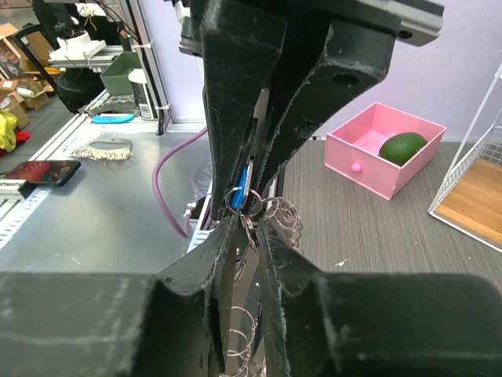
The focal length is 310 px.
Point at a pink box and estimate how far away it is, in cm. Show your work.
Location: (353, 145)
Edges: (344, 124), (423, 167)
Apparent size = √((423 - 344)² + (167 - 124)²) = 90 px
True size ≈ 16.7 cm
Distance = focal length · true size / apparent size = 310 · 16.7 / 90 = 57.5 cm
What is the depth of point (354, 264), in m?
0.459
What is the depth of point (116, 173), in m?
0.661
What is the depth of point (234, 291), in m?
0.439
